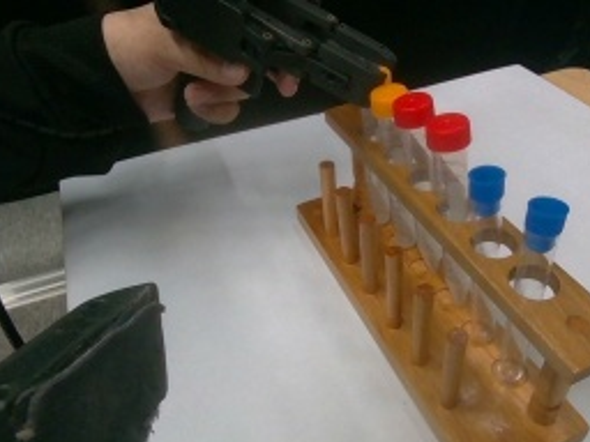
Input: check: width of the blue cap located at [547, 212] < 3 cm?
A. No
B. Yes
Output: B. Yes
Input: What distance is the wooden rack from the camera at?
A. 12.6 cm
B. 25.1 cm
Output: B. 25.1 cm
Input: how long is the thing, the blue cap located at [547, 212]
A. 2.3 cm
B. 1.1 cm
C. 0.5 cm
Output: A. 2.3 cm
